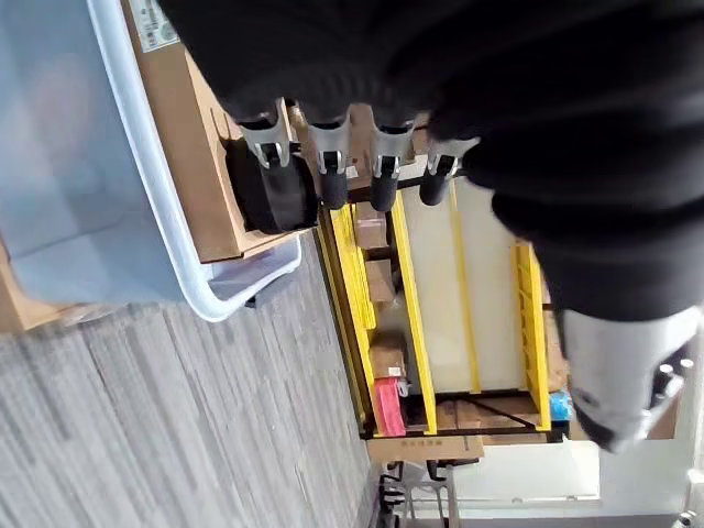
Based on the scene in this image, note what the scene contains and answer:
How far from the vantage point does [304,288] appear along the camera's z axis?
1.732m

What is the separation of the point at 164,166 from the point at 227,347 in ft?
2.674

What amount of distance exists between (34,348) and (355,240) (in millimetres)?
1451

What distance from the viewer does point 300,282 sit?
5.615 ft

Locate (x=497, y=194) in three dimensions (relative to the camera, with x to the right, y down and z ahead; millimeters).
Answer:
(34, -23, 87)

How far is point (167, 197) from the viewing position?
374mm

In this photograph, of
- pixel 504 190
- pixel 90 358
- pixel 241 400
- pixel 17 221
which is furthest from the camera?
pixel 241 400

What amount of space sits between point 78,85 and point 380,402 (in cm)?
203.5

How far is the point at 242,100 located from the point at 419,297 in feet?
7.435

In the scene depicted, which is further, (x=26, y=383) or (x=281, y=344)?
(x=281, y=344)

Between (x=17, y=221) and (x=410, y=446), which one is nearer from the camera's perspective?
(x=17, y=221)

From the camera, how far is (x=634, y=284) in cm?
7.0

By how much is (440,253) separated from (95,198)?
78.52 inches

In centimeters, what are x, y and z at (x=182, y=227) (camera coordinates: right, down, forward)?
(-20.0, -6.5, 38.3)

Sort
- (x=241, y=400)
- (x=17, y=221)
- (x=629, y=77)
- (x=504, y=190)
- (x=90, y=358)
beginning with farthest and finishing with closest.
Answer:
(x=241, y=400) → (x=90, y=358) → (x=17, y=221) → (x=504, y=190) → (x=629, y=77)

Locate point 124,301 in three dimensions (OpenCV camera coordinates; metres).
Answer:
(-0.308, 0.021, 0.448)

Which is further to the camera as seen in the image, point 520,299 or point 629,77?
point 520,299

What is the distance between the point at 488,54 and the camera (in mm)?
63

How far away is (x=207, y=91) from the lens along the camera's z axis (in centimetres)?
37.0

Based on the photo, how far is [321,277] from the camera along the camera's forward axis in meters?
2.015

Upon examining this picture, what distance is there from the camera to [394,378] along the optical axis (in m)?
2.125

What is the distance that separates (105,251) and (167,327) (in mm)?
505

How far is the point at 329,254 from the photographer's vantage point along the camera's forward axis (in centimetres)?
201.7
